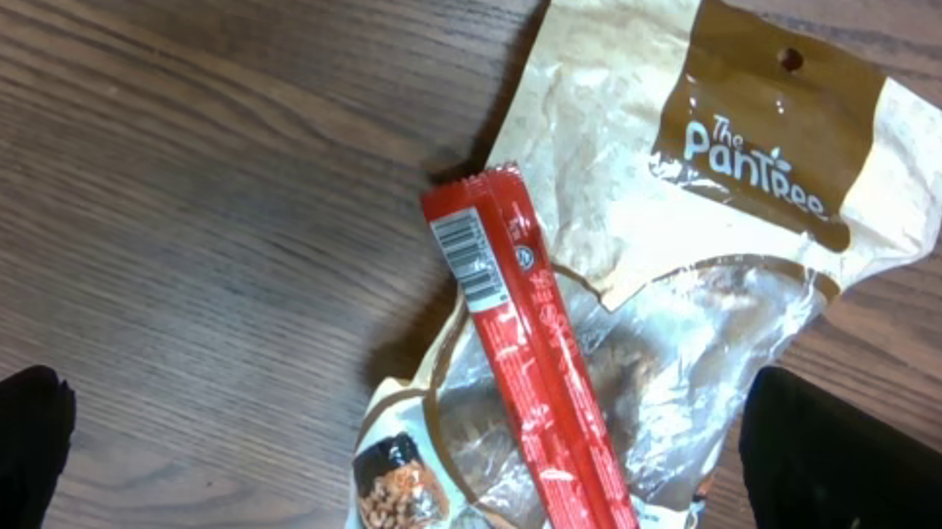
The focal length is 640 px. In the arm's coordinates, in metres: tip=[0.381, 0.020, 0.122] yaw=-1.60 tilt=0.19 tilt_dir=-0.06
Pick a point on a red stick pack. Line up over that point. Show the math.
Red stick pack: at (481, 217)
Going straight down, the gripper lands at: (391, 180)
Offset right in the picture ≈ 0.029 m
Offset up in the picture ≈ -0.006 m
Picture right, in the arm's axes = (cos(yaw), sin(yaw)) = (cos(-1.60), sin(-1.60)) = (-0.029, -1.000)
Picture up, in the arm's axes = (-sin(yaw), cos(yaw)) = (1.000, -0.029)
Move = offset right × picture right + offset up × picture up = 0.029 × (-0.029, -1.000) + (-0.006) × (1.000, -0.029) = (-0.007, -0.029) m
Goal = tip + move = (0.381, 0.020) + (-0.007, -0.029) = (0.374, -0.009) m
Length of the move = √((-0.007)² + (-0.029)²) = 0.030 m
Lined up before the move (within 0.02 m)? 0.030 ≥ 0.02, so no
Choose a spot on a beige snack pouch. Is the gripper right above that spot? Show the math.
Beige snack pouch: at (741, 166)
Going straight down, the gripper lands at: (391, 180)
Offset right in the picture ≈ 0.107 m
Offset up in the picture ≈ 0.013 m
Picture right, in the arm's axes = (cos(yaw), sin(yaw)) = (cos(-1.60), sin(-1.60)) = (-0.029, -1.000)
Picture up, in the arm's axes = (-sin(yaw), cos(yaw)) = (1.000, -0.029)
Move = offset right × picture right + offset up × picture up = 0.107 × (-0.029, -1.000) + 0.013 × (1.000, -0.029) = (0.010, -0.107) m
Goal = tip + move = (0.381, 0.020) + (0.010, -0.107) = (0.391, -0.087) m
Length of the move = √(0.010² + (-0.107)²) = 0.107 m
Lined up (within 0.02 m)? 0.107 ≥ 0.02, so no
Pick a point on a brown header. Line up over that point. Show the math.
Brown header: at (769, 112)
Going straight down, the gripper lands at: (391, 180)
Offset right in the picture ≈ 0.115 m
Offset up in the picture ≈ 0.028 m
Picture right, in the arm's axes = (cos(yaw), sin(yaw)) = (cos(-1.60), sin(-1.60)) = (-0.029, -1.000)
Picture up, in the arm's axes = (-sin(yaw), cos(yaw)) = (1.000, -0.029)
Move = offset right × picture right + offset up × picture up = 0.115 × (-0.029, -1.000) + 0.028 × (1.000, -0.029) = (0.025, -0.116) m
Goal = tip + move = (0.381, 0.020) + (0.025, -0.116) = (0.406, -0.096) m
Length of the move = √(0.025² + (-0.116)²) = 0.119 m
Lined up before the move (within 0.02 m)? 0.119 ≥ 0.02, so no
